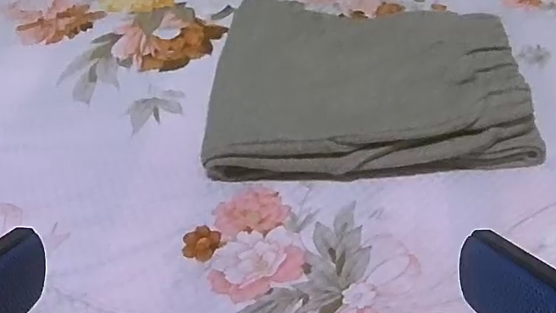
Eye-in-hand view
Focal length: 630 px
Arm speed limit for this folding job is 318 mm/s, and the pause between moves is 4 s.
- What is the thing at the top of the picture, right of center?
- A folded grey-green garment
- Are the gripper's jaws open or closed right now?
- The gripper is open.
- I'd like the real length of the grey-brown pants @ column 369, row 103, please. Use a full sentence.
- A ruler laid along the grey-brown pants @ column 369, row 103 would read about 28.7 cm.
- How far is the grey-brown pants @ column 369, row 103 from where the picture was taken? Use a full sentence.
- The z-distance from the camera to the grey-brown pants @ column 369, row 103 is 54.7 cm.
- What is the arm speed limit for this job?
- The arm speed limit is 318 mm/s.
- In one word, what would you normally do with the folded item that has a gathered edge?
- Wear
